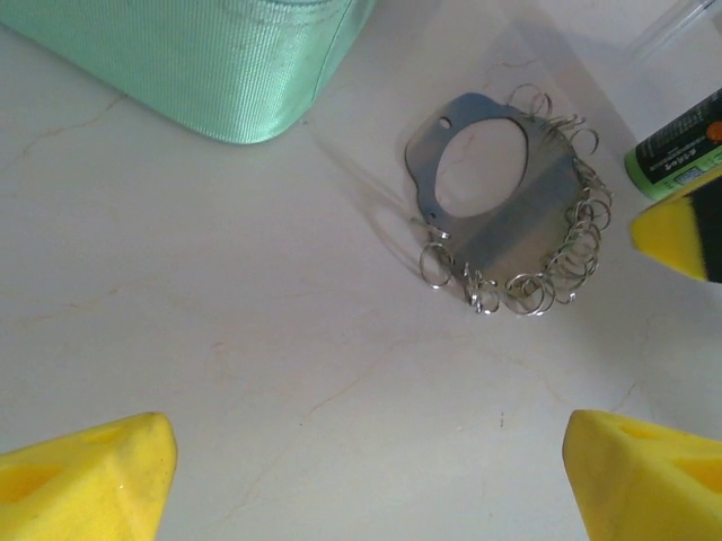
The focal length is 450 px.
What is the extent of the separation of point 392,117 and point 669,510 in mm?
235

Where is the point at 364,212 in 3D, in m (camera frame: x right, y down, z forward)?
(0.002, -0.029, 0.225)

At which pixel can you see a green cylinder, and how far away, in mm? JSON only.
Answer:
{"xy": [675, 152], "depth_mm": 317}

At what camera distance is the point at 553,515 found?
0.662 ft

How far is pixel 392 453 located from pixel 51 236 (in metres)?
0.156

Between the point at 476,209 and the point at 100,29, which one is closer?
the point at 100,29

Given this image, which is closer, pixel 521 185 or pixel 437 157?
pixel 437 157

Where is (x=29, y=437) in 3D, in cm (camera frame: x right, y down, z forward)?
(-10.3, 5.2, 13.7)

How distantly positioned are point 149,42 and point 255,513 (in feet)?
0.575

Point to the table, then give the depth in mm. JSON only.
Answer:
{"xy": [293, 327], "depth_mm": 186}

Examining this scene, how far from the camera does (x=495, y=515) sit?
19.0 centimetres

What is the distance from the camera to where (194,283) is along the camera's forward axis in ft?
0.578

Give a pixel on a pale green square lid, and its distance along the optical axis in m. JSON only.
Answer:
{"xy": [214, 62], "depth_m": 0.165}

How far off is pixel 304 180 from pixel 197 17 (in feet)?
0.277

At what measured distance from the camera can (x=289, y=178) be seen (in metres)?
0.214

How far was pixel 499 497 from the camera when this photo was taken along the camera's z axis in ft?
0.637

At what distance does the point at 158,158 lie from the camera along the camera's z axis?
0.191m

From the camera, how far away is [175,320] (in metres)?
0.168

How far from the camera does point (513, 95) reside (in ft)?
1.062

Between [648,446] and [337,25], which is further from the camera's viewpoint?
[337,25]
